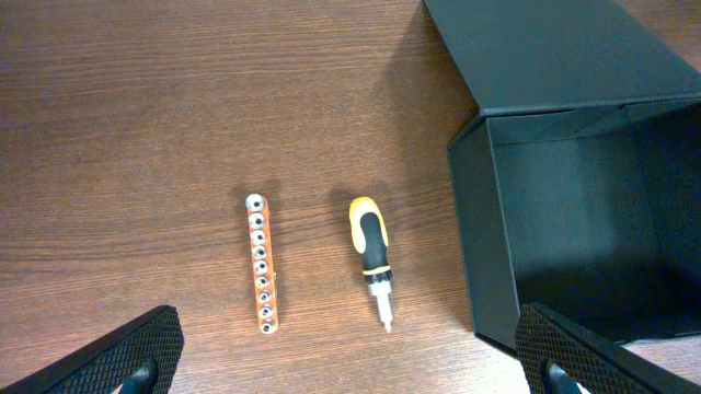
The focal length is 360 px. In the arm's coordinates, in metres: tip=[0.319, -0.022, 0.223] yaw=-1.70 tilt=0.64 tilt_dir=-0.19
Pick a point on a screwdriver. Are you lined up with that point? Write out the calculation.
Screwdriver: pixel (368, 231)
Where the gripper would land if it went straight down: (337, 281)
Offset right in the picture ~ 0.026 m
Offset up in the picture ~ 0.044 m
Picture right, in the arm's axes = (cos(yaw), sin(yaw)) = (cos(-1.70), sin(-1.70)) = (-0.129, -0.992)
Picture up, in the arm's axes = (-sin(yaw), cos(yaw)) = (0.992, -0.129)
Move = offset right * picture right + offset up * picture up = 0.026 * (-0.129, -0.992) + 0.044 * (0.992, -0.129) = (0.040, -0.031) m
Target = tip + move = (0.319, -0.022) + (0.040, -0.031) = (0.359, -0.053) m
Distance to move = sqrt(0.040**2 + (-0.031)**2) = 0.051 m
Lined up (within 0.02 m)? 0.051 >= 0.02, so no
